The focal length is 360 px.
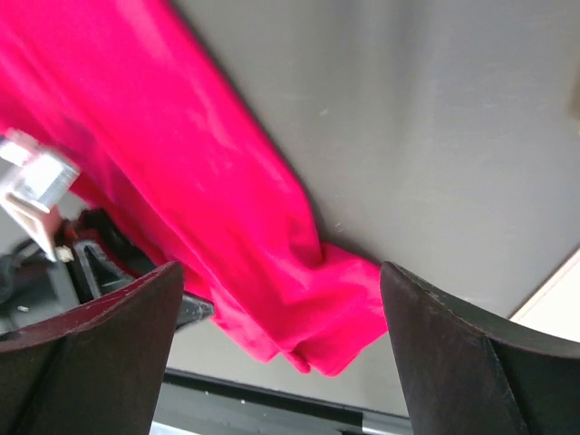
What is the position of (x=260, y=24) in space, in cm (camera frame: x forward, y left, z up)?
(20.2, 1.7, 11.2)

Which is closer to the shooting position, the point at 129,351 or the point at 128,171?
the point at 129,351

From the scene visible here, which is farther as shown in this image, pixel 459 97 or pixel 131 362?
pixel 459 97

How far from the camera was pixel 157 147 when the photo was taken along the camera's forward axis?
26.2 centimetres

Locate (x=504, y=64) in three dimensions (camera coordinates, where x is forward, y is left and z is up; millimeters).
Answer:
(180, -110, 80)

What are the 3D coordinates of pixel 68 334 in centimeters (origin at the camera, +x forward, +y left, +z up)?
(7.4, 4.7, -2.4)

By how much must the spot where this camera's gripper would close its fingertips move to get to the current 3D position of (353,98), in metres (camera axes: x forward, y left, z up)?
(0.061, -0.042, 0.093)

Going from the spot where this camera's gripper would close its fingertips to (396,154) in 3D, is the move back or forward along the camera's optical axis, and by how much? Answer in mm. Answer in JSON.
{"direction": "forward", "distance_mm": 73}

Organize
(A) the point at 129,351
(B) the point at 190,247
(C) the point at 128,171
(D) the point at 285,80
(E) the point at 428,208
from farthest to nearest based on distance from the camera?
(B) the point at 190,247 > (C) the point at 128,171 > (E) the point at 428,208 > (D) the point at 285,80 > (A) the point at 129,351

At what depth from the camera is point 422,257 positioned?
0.26 metres

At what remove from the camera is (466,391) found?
0.08 m

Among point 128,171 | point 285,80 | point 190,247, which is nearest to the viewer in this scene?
point 285,80

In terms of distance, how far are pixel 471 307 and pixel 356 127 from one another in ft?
0.48

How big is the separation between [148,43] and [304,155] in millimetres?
122

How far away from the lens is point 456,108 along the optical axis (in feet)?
0.65

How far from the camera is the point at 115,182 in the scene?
289 millimetres

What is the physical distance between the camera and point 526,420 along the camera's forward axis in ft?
0.21

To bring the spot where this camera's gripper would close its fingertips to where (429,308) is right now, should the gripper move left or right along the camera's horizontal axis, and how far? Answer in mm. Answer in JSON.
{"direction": "right", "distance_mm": 43}

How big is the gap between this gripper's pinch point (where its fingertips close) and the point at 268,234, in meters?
0.13

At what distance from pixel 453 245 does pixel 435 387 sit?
0.17m

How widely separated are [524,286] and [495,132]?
12.0 cm

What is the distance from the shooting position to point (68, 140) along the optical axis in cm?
27.6

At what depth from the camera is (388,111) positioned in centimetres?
20.9

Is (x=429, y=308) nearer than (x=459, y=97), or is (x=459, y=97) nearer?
(x=429, y=308)

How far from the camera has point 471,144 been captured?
0.676 feet

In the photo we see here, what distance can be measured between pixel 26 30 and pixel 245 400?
1.436 ft
